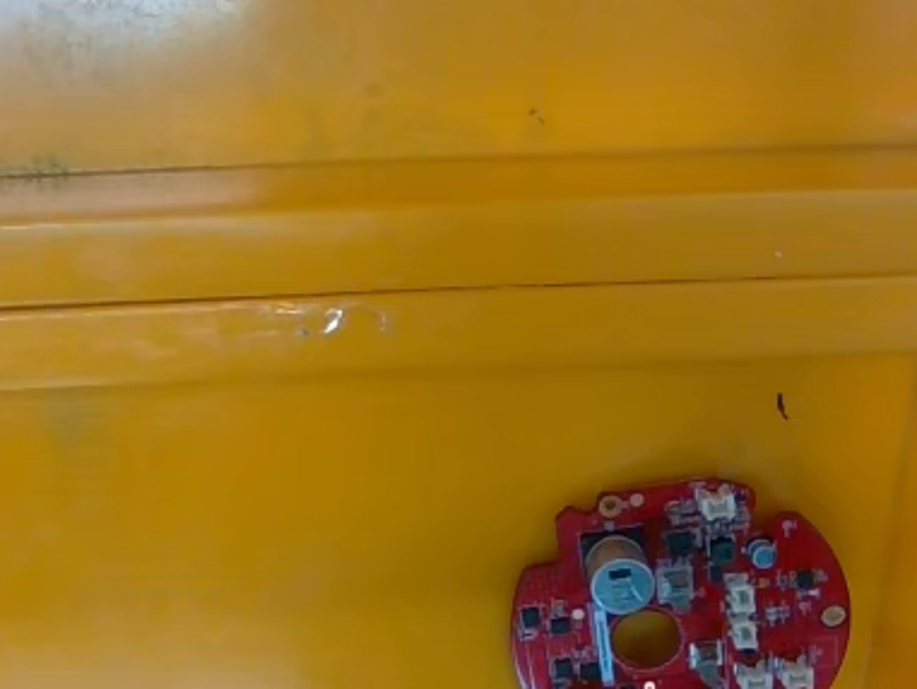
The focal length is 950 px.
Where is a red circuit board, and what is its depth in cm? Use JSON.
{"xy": [744, 637], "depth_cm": 25.5}
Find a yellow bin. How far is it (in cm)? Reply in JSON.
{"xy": [104, 492], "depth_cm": 25.4}
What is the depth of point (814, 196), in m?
0.167
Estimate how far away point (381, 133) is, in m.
0.223
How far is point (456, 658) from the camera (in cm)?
27.5
